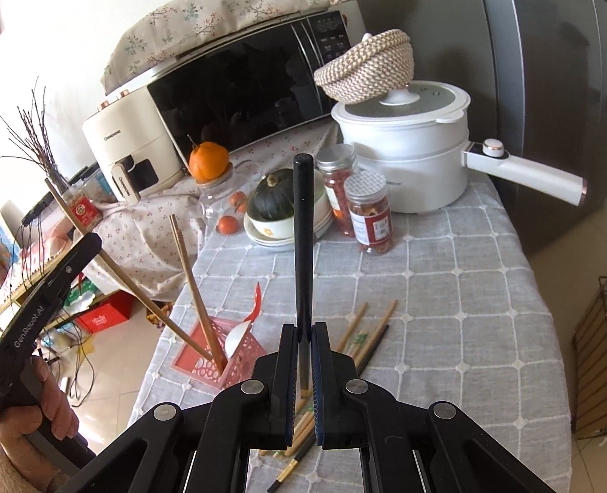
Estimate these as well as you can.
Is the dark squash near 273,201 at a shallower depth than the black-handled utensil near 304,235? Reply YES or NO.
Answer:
NO
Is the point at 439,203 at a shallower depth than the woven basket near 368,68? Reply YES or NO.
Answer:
NO
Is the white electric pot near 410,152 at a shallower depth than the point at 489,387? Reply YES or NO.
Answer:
NO
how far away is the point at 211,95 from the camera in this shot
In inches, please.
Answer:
20.0 in
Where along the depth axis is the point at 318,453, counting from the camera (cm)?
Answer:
24.6 cm
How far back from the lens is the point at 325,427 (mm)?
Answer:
63 mm
